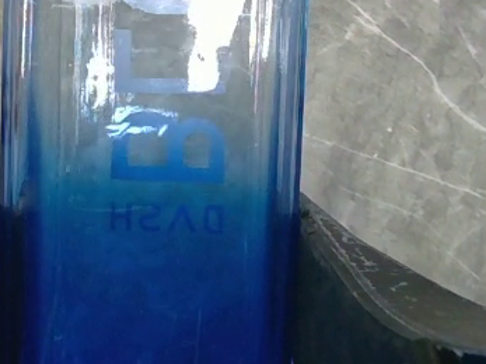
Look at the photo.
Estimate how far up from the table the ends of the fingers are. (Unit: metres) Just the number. 0.129
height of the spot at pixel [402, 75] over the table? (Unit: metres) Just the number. 0.000
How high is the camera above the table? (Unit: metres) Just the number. 0.259
